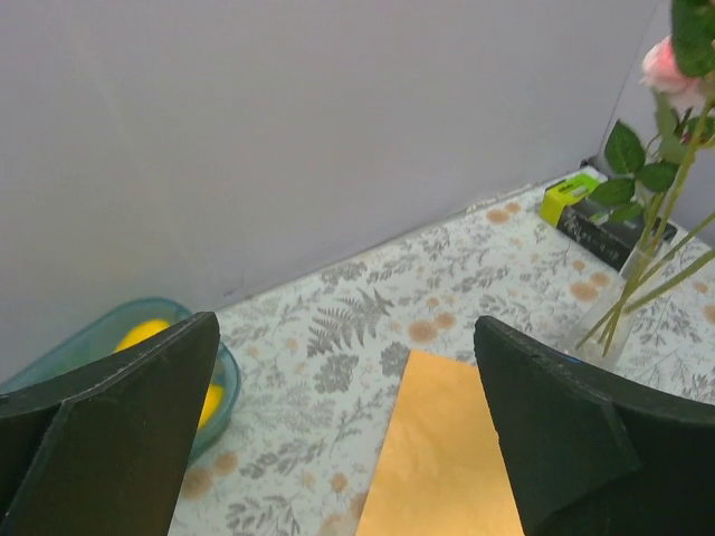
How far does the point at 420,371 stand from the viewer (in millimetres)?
600

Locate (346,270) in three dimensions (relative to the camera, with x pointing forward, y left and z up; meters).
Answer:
(0.735, 0.003, 0.002)

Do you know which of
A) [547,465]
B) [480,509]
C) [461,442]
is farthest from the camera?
[461,442]

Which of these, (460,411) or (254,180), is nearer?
(460,411)

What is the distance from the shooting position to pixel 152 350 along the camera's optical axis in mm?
106

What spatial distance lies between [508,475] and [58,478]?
0.10 m

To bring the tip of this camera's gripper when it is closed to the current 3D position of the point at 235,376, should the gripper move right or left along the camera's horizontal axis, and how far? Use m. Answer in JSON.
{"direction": "left", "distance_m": 0.135}

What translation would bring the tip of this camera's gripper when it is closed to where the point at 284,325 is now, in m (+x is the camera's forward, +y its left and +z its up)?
(0.522, 0.097, -0.064)

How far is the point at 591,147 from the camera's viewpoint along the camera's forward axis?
2.888ft

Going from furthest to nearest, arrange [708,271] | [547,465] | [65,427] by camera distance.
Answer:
1. [708,271]
2. [547,465]
3. [65,427]

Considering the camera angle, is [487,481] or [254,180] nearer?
[487,481]

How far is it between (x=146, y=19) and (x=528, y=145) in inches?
25.25

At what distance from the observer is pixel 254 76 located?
51.2 centimetres

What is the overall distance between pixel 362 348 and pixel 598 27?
2.042ft

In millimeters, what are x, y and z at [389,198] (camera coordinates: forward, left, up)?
(729, -68, 123)

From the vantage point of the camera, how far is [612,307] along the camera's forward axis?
513mm

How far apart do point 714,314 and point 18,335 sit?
986 mm

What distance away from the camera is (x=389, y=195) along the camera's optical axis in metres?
0.73

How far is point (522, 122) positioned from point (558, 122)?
0.290ft

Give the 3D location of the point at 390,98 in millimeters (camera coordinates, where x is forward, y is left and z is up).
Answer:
(609, -58, 241)

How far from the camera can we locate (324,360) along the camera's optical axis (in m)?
0.63

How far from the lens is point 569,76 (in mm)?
724

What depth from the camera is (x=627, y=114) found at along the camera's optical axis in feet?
2.65

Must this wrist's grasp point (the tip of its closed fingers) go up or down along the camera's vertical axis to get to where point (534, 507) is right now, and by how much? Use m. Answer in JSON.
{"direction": "down", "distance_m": 0.037}

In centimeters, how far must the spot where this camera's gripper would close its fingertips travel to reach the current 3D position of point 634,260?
43.8

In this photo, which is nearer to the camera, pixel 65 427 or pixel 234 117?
pixel 65 427

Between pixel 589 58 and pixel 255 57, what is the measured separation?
56.0cm
